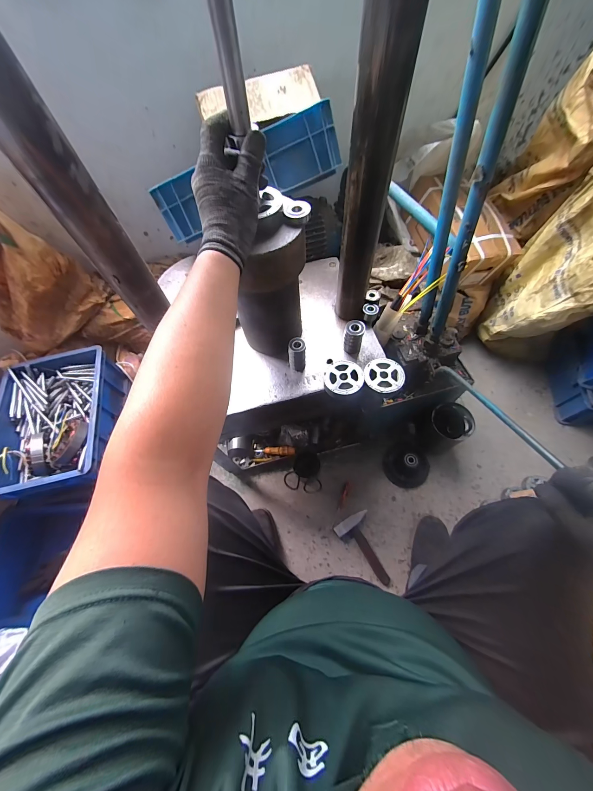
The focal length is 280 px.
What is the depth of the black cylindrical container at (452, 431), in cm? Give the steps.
Endpoints: (424, 427), (475, 427)
Real size ≈ 15.5 cm
Apparent size = 475 - 424 = 51 px
Distance from the camera = focal length × real size / apparent size = 280 × 15.5 / 51 = 85.1 cm
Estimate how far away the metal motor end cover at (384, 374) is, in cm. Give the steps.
Endpoints: (363, 376), (405, 376)
Real size ≈ 8.2 cm
Apparent size = 405 - 363 = 42 px
Distance from the camera = focal length × real size / apparent size = 280 × 8.2 / 42 = 54.7 cm
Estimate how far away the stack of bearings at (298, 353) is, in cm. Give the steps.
Endpoints: (297, 337), (297, 372)
Real size ≈ 7.2 cm
Apparent size = 372 - 337 = 35 px
Distance from the camera = focal length × real size / apparent size = 280 × 7.2 / 35 = 57.6 cm
